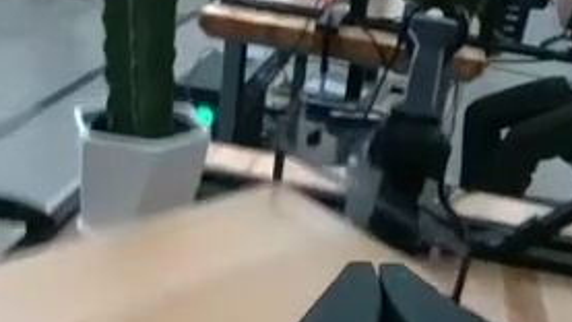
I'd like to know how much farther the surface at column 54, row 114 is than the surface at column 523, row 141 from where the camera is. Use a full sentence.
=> How much farther the surface at column 54, row 114 is than the surface at column 523, row 141 from the camera: 1.02 metres.
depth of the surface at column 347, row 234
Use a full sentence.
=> The distance between the lens and the surface at column 347, row 234 is 0.54 metres.
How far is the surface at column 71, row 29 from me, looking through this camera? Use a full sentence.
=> The z-distance from the camera to the surface at column 71, row 29 is 4.62 metres.
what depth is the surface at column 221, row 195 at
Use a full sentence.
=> Seen from the camera, the surface at column 221, row 195 lies at a depth of 0.86 metres.
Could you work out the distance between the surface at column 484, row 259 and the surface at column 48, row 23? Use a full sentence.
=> distance from the surface at column 484, row 259 to the surface at column 48, row 23 is roughly 4.38 metres
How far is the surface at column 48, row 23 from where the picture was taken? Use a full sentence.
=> The surface at column 48, row 23 sits 4.65 metres from the camera.
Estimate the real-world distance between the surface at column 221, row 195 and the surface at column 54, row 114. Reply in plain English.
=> Straight-line distance, the surface at column 221, row 195 to the surface at column 54, row 114: 2.65 metres.
